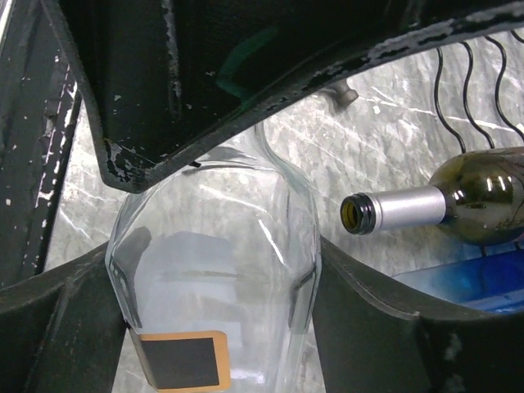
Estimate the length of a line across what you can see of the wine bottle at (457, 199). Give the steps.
Physical size ≈ 6.4 cm
Endpoints: (452, 158), (462, 241)
Size in pixels = √((462 - 452)² + (241 - 158)²) = 84 px
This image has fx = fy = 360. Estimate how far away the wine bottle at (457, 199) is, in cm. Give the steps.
Depth = focal length × physical size / size in pixels = 360 × 6.4 / 84 = 27.4 cm
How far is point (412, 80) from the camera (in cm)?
34.2
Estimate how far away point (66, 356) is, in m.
0.086
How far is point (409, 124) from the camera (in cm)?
33.3
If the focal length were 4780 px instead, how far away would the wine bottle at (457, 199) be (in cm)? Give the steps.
Depth = focal length × physical size / size in pixels = 4780 × 6.4 / 84 = 364.2 cm
